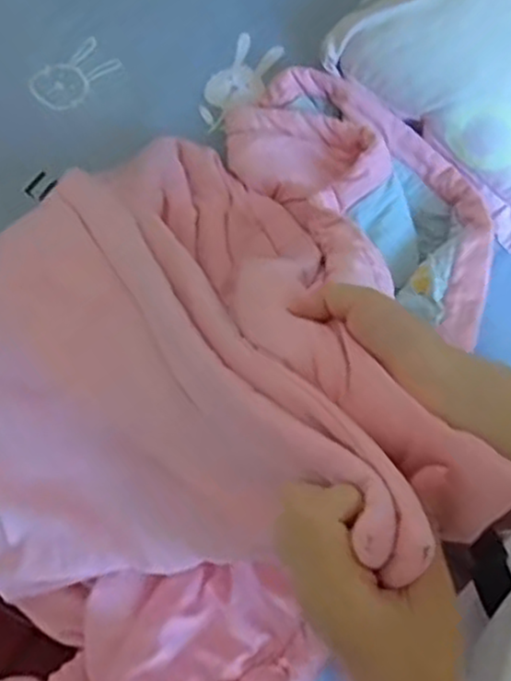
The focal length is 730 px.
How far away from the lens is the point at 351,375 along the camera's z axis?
0.37 m

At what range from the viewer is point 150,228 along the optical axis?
660 millimetres

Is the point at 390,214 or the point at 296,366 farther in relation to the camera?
the point at 390,214

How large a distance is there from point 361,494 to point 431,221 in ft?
2.19

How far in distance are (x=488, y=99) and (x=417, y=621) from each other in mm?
717

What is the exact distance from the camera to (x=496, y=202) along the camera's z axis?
900 mm

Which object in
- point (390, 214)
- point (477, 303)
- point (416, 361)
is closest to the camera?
point (416, 361)

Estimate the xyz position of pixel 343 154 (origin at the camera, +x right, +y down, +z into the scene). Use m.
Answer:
(0.115, -0.243, 0.919)

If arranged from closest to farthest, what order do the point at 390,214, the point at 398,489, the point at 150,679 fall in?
the point at 398,489 < the point at 150,679 < the point at 390,214

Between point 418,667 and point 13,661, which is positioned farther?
point 13,661

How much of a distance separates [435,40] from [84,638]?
0.77 metres

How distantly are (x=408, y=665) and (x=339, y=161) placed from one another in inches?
27.50

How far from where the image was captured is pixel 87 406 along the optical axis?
0.65 meters

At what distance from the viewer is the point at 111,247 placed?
2.233ft

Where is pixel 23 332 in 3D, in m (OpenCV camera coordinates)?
(-0.202, -0.012, 0.692)

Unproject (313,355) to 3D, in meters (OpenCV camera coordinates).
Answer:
(0.031, 0.007, 0.385)

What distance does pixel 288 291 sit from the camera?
1.400 ft

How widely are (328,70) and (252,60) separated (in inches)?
5.48

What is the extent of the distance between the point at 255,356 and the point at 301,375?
0.03 metres

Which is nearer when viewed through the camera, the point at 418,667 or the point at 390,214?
the point at 418,667

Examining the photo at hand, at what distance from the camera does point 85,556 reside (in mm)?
752

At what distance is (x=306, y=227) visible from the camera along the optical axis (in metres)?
0.85

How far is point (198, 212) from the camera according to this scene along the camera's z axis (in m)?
0.89
